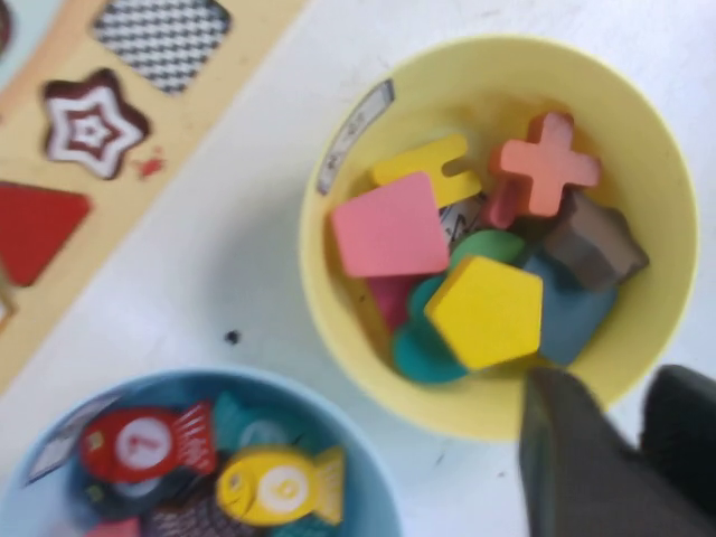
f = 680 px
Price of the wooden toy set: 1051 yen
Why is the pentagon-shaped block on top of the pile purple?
It's yellow, not purple.
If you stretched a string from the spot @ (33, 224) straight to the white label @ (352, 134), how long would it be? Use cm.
10.5
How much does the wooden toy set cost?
1051 yen.
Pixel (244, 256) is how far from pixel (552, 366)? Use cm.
11.3
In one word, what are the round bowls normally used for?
Holding
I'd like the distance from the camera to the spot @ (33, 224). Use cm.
21.6
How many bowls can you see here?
Two bowls.
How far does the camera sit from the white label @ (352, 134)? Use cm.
20.1
